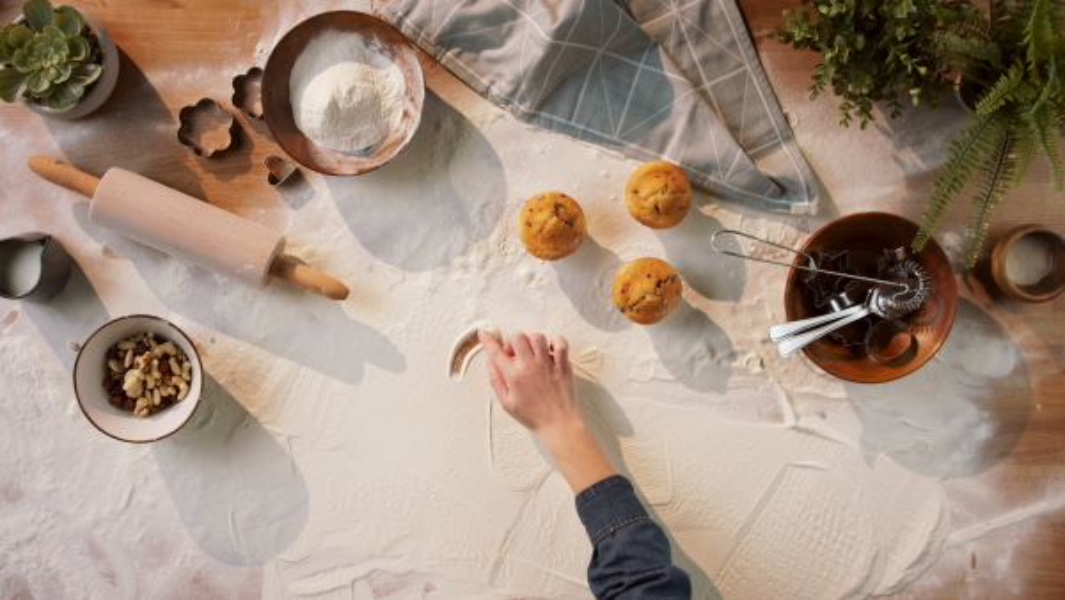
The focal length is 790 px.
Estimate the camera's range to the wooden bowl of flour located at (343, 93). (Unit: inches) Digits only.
33.7
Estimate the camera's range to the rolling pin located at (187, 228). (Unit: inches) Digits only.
33.8
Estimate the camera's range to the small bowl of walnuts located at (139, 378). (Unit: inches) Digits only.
34.0
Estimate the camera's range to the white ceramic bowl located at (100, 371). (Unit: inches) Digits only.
34.3
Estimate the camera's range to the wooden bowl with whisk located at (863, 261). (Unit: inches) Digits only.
34.8
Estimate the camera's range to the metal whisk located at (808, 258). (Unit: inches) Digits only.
34.0
